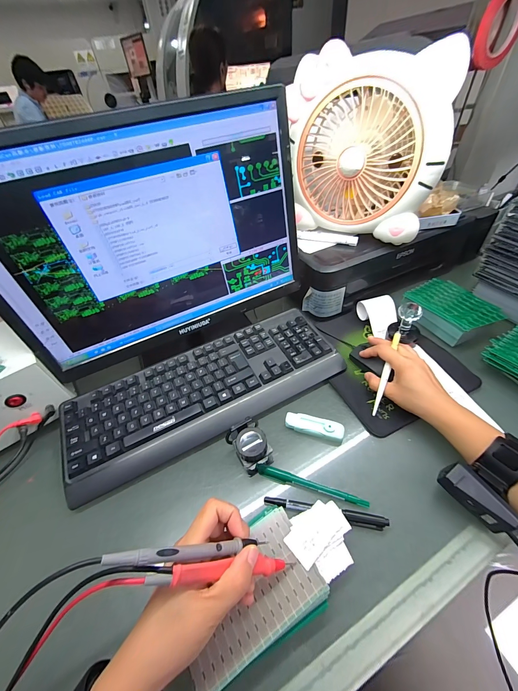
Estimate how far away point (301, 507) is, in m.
0.305
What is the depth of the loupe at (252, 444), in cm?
34.8
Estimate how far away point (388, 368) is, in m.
0.397
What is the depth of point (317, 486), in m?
0.325
